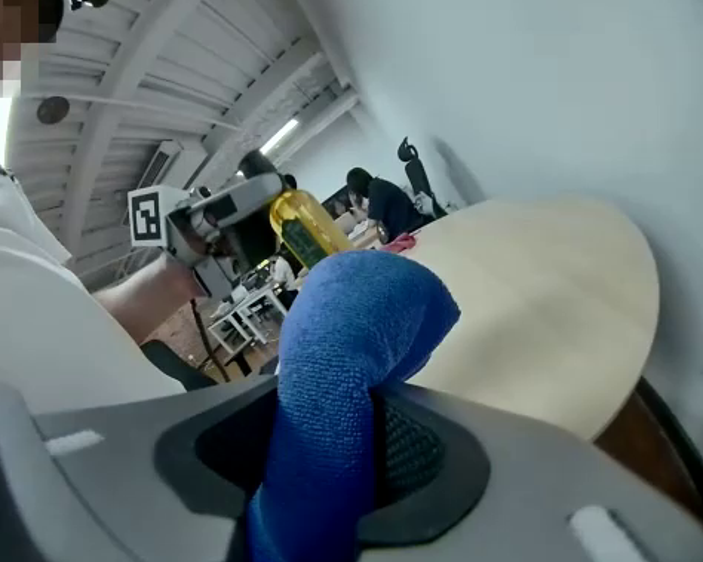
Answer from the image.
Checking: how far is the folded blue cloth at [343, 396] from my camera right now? 0.08 m
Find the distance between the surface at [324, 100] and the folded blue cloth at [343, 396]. 4.68 m
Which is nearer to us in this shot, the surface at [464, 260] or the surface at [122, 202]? the surface at [464, 260]
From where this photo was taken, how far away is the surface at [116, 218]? 2.20 m
